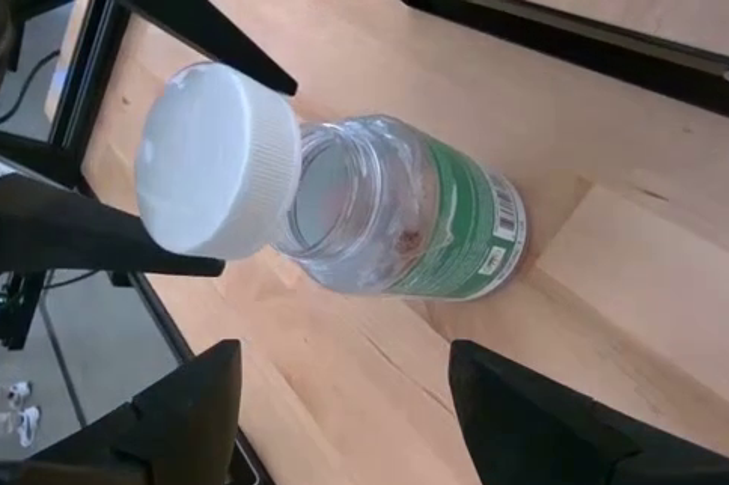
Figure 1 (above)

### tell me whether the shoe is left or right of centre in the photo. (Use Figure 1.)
left

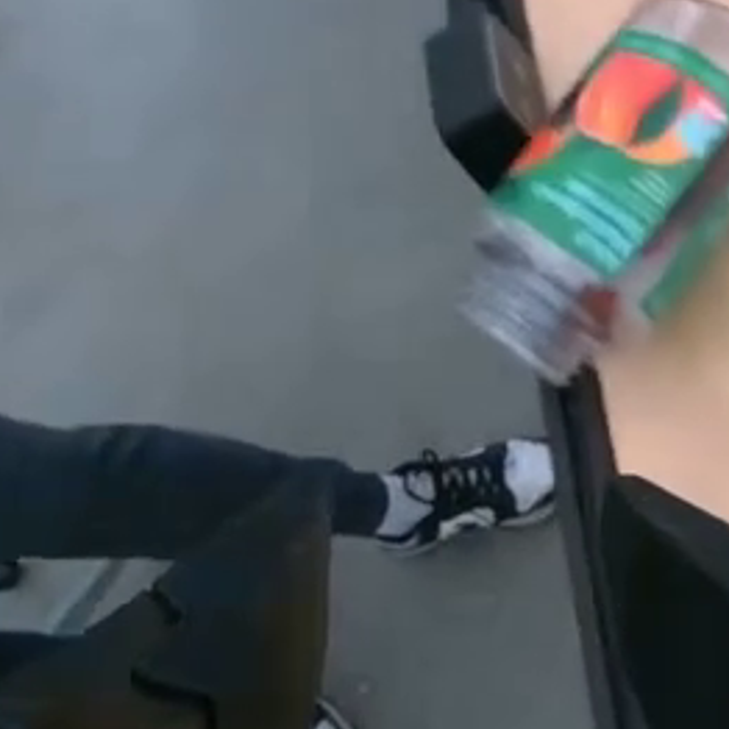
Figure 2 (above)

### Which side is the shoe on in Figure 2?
right

